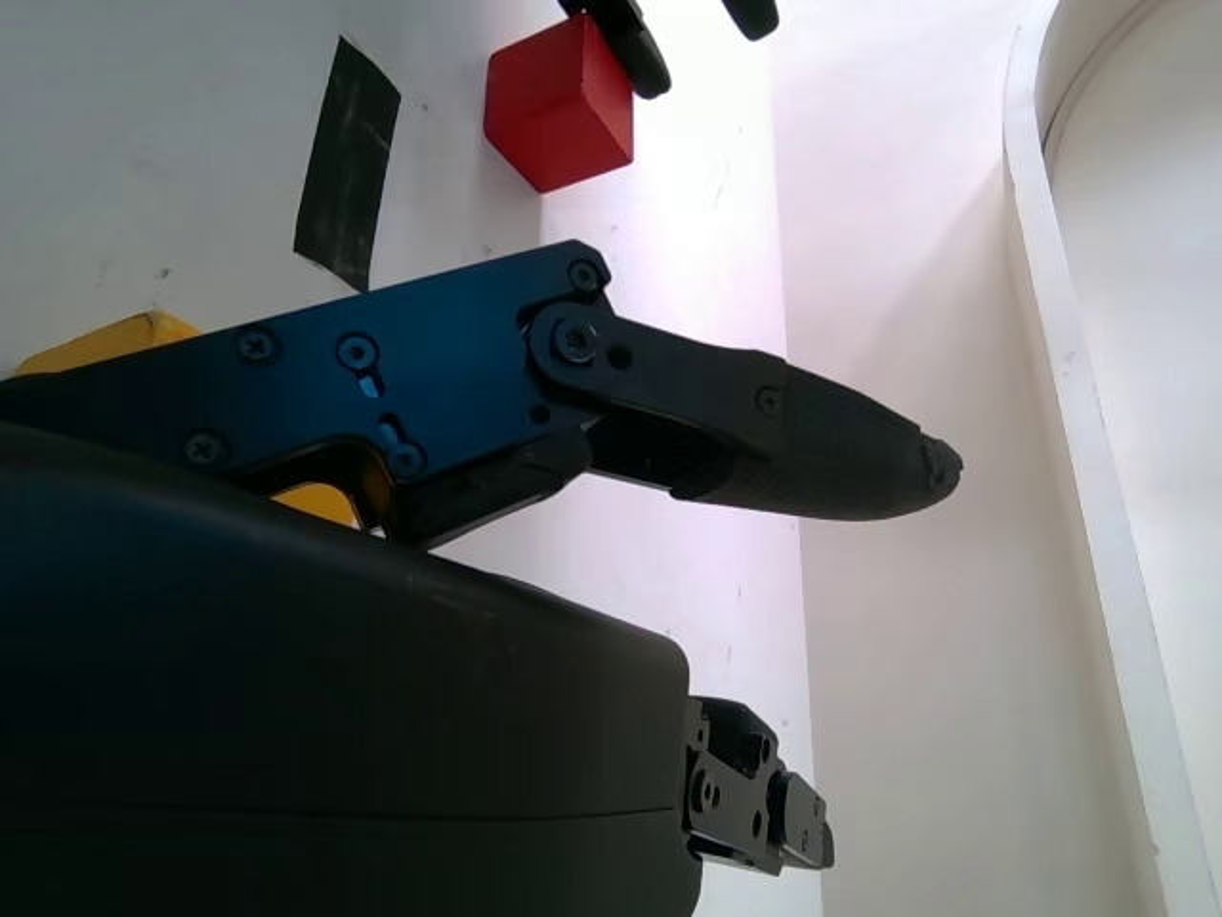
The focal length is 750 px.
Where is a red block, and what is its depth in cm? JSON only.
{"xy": [558, 106], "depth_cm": 28.1}
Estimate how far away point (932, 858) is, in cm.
49.6
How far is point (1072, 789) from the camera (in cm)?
47.4
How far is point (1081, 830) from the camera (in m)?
0.464
